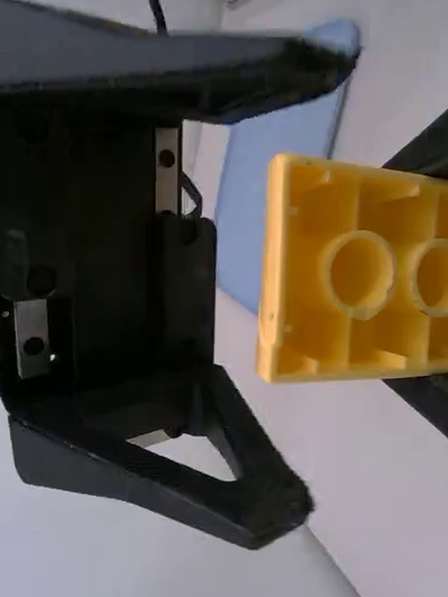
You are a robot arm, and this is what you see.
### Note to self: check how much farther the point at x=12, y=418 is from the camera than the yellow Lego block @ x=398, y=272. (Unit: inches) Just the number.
1.8

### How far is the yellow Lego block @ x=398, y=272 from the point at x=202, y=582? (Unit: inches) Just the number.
18.5

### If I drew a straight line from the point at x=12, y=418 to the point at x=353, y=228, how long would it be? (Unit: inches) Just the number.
4.0

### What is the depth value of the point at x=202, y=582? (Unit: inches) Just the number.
17.4

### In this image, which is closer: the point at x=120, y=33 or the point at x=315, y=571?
point at x=120, y=33

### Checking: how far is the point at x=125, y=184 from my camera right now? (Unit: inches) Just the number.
5.2

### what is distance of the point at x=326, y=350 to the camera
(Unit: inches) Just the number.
2.8

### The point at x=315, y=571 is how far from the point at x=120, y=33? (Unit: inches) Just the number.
21.2

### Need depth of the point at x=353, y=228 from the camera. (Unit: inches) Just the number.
2.7

